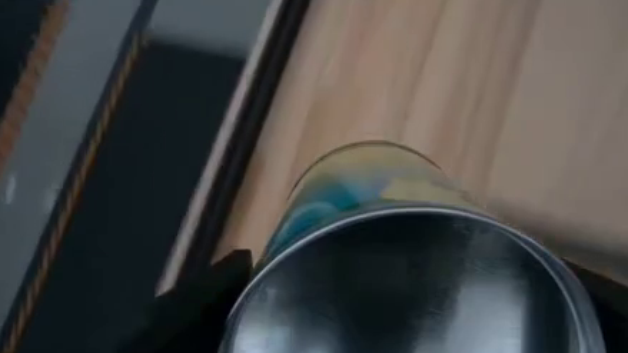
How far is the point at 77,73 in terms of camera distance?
1662 mm

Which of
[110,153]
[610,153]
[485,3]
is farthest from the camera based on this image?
[110,153]

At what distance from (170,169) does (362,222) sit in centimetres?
141.3

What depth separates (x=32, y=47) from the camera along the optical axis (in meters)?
1.75

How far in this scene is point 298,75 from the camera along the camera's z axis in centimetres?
45.2

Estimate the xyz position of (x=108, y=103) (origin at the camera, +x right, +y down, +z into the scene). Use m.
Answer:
(-0.653, -0.231, 1.565)

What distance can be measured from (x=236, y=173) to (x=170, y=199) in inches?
40.75

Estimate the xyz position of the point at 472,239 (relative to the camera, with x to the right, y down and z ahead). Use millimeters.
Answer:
(29, 12, 82)

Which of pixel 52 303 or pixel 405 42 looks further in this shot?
pixel 52 303

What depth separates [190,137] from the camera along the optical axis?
143.6cm

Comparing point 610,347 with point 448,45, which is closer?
point 610,347

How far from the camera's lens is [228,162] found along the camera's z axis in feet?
1.40

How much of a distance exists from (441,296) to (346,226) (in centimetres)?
2.2

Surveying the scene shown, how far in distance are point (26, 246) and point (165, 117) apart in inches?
23.69

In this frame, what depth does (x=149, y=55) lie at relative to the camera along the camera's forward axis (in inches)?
61.71

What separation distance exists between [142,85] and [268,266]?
1587 mm

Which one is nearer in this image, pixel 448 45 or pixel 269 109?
pixel 448 45

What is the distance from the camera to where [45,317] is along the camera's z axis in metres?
1.43

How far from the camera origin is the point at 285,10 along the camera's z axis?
458 mm

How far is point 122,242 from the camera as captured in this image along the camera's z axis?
141.6cm

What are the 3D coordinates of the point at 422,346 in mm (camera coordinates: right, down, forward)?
(20, 31, 82)

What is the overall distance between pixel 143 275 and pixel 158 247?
0.09 metres

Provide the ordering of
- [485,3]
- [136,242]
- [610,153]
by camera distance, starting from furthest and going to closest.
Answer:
[136,242] → [485,3] → [610,153]
